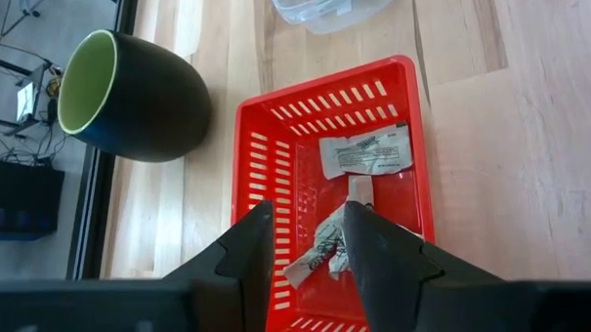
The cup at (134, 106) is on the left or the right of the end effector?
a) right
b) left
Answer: b) left
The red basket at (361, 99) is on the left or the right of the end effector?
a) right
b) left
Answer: a) right
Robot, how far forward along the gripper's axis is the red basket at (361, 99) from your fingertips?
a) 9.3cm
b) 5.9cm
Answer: a) 9.3cm
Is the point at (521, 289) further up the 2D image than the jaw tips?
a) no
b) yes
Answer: a) no
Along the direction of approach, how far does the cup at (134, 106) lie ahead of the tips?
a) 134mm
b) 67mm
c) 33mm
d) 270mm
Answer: a) 134mm
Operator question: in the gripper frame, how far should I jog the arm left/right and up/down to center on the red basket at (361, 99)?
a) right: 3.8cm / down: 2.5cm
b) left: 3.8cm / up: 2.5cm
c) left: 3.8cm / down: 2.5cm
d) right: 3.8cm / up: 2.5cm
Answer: d) right: 3.8cm / up: 2.5cm
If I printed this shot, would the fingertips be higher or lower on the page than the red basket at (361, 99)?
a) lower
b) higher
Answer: a) lower
